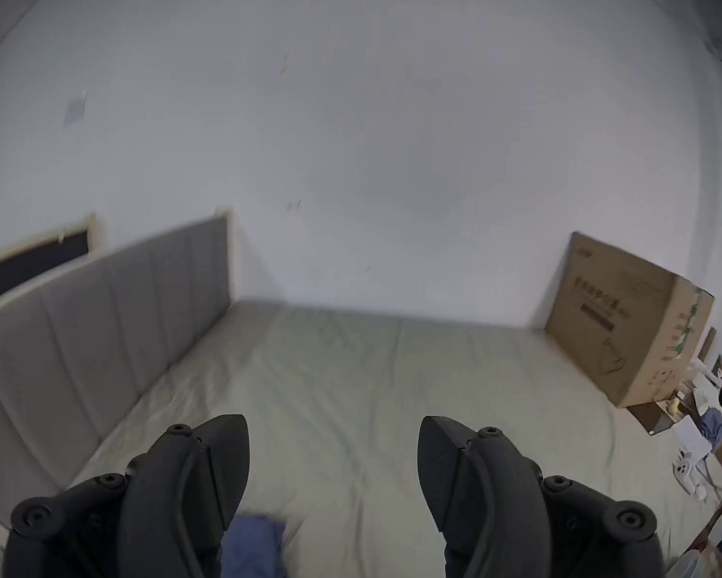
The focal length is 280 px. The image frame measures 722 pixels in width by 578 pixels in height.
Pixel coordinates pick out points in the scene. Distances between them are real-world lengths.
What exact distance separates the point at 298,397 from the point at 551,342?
1178mm

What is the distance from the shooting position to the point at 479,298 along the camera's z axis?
46.17 inches

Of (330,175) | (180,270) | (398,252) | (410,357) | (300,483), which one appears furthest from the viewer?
(398,252)

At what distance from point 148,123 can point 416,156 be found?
119.3 cm

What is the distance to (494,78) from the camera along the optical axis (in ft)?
2.74

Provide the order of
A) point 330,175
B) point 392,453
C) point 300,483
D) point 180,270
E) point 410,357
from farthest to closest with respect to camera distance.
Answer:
point 330,175, point 410,357, point 180,270, point 392,453, point 300,483

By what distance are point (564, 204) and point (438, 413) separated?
1074mm

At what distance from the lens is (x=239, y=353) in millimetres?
788

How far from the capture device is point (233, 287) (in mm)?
1139

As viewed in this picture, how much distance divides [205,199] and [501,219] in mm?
1238

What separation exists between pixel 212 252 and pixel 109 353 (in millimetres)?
555

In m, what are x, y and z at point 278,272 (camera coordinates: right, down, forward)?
(-0.345, -0.070, 1.124)

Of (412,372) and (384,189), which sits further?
(384,189)

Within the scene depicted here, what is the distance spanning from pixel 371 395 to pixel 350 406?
7.5 centimetres

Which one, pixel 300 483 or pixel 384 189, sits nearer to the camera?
pixel 300 483

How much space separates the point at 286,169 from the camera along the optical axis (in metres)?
0.98

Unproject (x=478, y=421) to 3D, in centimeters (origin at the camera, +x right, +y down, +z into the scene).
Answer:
(31.6, 34.4, 63.8)

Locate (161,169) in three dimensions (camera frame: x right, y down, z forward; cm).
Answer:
(-87.2, -54.8, 94.1)

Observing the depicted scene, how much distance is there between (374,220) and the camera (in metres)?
1.06

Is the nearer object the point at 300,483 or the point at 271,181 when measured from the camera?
the point at 300,483

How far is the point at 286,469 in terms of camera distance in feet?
1.48

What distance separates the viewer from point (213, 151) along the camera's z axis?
0.94m

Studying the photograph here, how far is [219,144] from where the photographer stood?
3.046 feet
